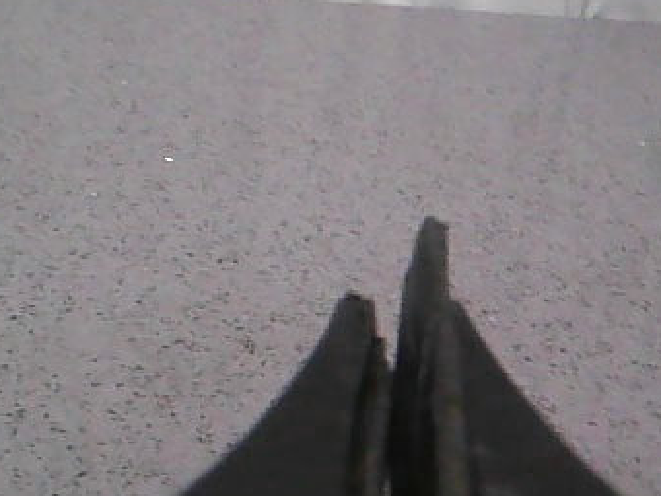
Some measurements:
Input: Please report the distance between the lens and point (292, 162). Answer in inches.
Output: Point (292, 162) lies at roughly 21.0 inches from the camera.
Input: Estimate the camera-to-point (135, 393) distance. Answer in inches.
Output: Relative to the camera, point (135, 393) sits at a depth of 14.6 inches.
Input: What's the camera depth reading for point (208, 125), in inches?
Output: Seen from the camera, point (208, 125) lies at a depth of 22.2 inches.
